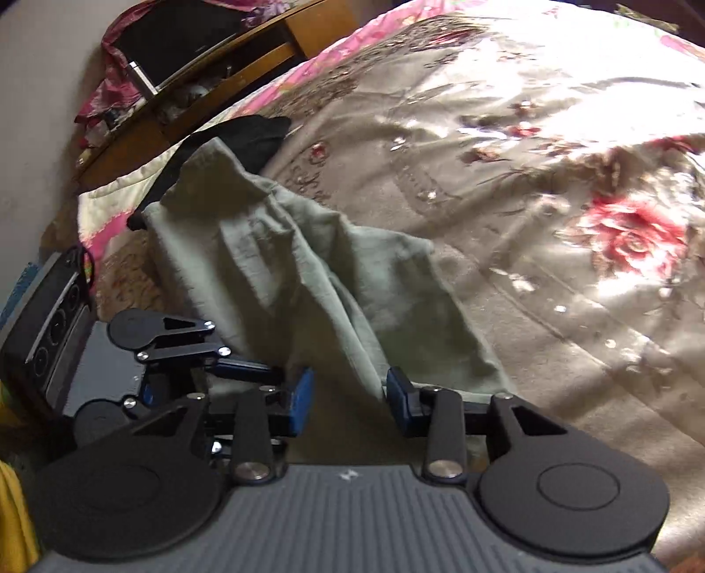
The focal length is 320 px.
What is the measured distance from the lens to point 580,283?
0.539ft

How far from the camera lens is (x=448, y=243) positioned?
22.2cm

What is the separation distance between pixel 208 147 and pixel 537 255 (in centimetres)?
31.6

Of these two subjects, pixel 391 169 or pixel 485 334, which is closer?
pixel 485 334

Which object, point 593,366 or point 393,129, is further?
point 393,129

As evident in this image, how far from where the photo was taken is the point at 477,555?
34 millimetres

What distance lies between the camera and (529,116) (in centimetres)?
26.8

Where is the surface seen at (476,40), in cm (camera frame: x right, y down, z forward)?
(24.0, -46.0, 42.4)

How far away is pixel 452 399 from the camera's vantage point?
8.7 centimetres

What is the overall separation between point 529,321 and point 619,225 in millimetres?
108

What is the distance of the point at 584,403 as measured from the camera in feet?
0.426

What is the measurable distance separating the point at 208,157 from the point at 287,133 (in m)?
0.179

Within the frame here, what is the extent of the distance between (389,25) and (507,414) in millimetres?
1030

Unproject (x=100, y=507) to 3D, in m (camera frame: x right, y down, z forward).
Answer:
(-0.041, 0.036, 0.035)

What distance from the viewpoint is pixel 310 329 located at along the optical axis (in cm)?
18.1

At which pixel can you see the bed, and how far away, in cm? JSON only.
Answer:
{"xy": [550, 176], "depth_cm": 20.9}

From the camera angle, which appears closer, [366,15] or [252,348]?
[252,348]

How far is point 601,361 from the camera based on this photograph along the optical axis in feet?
0.445
